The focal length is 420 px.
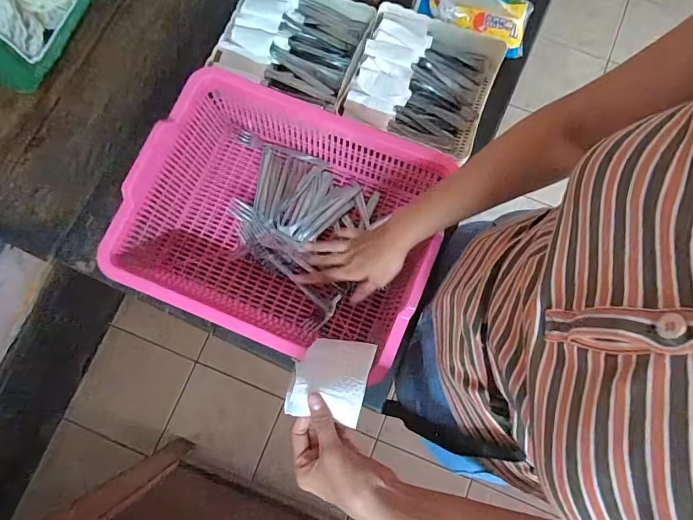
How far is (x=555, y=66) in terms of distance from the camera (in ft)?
4.623

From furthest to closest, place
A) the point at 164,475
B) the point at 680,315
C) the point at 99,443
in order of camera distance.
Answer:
the point at 99,443 → the point at 164,475 → the point at 680,315

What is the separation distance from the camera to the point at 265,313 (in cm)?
61.3

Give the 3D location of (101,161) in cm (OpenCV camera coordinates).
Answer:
(-39.4, -15.9, 67.8)

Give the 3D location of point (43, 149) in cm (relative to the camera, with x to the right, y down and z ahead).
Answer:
(-48.2, -17.6, 67.1)

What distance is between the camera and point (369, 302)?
0.616 m

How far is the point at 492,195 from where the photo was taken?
44.6cm

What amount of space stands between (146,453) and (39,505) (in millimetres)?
272

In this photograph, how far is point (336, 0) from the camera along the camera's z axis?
0.672 meters

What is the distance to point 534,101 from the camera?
139.2 cm

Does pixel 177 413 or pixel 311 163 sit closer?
pixel 311 163

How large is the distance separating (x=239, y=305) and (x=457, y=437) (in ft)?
1.136

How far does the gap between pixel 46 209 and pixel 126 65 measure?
265 mm

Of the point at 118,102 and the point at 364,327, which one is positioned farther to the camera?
the point at 118,102

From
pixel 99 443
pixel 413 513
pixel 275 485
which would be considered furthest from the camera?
pixel 99 443

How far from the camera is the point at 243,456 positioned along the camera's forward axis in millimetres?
1171

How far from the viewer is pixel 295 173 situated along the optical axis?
64.7 cm

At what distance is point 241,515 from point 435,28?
1004mm

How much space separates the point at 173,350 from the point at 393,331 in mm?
1002

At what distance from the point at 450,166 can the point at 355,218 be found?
159 millimetres

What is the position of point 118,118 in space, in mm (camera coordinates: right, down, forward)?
(-371, -231, 686)

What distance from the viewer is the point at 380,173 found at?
0.625 metres

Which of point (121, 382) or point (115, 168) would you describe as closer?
point (115, 168)
